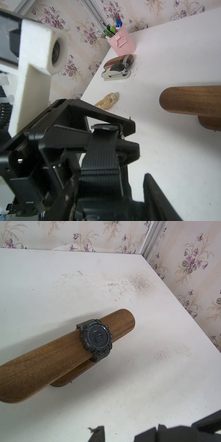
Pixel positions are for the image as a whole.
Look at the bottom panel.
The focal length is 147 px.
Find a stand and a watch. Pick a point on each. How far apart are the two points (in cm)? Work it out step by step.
Stand: pixel (51, 359), depth ≈ 20.9 cm
Watch: pixel (97, 339), depth ≈ 24.3 cm
Gap across the image ≈ 6.3 cm
Depth gap = 24.3 - 20.9 = 3.4 cm
Total distance = √(gap across the image² + depth gap²) = √(6.3² + 3.4²) = 7.2 cm
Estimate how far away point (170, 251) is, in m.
0.655
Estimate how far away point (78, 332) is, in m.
0.242
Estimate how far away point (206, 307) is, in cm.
62.2
